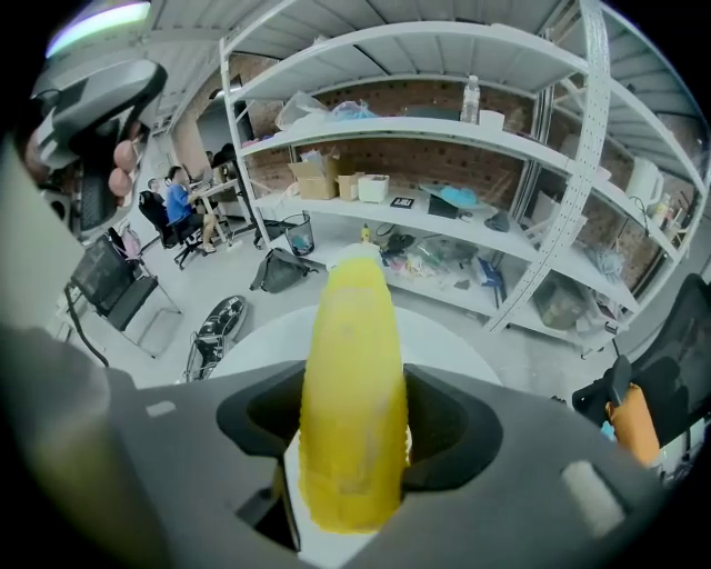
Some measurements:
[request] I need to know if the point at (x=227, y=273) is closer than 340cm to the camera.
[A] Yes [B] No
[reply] A
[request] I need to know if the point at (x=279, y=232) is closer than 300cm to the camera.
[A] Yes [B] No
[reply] A
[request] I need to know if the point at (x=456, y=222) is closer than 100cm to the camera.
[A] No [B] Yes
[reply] B
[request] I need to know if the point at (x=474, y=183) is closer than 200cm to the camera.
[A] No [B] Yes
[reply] B
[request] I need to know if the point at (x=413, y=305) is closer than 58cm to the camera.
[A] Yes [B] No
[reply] B
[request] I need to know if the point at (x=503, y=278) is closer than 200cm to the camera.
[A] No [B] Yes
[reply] B
